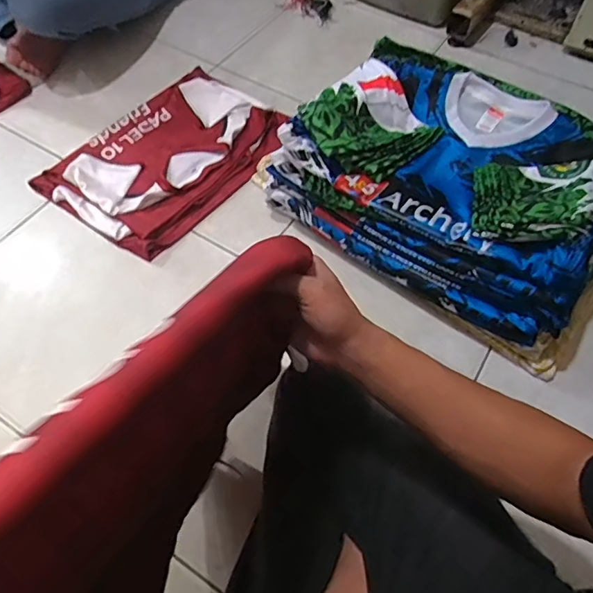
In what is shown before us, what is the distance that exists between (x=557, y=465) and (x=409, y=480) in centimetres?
17.2

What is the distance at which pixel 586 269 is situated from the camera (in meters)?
0.648

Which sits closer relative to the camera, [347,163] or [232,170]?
[347,163]

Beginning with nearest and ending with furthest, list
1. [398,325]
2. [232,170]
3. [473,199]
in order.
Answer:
[473,199] → [398,325] → [232,170]

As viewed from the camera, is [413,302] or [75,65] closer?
[413,302]

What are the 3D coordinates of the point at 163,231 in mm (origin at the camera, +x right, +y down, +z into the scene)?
(-225, -113, 881)

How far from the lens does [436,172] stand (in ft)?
2.524

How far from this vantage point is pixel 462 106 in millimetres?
804

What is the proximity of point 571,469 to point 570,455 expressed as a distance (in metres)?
0.012

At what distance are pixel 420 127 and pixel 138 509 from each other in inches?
26.51

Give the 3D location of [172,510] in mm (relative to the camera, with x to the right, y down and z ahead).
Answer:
(-139, 242, 613)

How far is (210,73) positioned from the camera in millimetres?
1105

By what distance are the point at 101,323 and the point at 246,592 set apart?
42.6cm

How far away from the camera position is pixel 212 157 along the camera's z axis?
37.95 inches

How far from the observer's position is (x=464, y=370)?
78.5 cm

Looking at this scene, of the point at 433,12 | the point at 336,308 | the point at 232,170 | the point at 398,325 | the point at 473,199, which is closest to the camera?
the point at 336,308

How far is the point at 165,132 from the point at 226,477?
0.668 m

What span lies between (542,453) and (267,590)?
1.222ft

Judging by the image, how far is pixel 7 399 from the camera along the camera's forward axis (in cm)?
77.0

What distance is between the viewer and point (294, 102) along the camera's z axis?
1044 millimetres

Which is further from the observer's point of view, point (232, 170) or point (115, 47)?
point (115, 47)

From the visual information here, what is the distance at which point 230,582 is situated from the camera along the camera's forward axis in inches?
24.90

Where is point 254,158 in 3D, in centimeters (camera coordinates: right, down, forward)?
(-7.9, -26.1, 96.0)
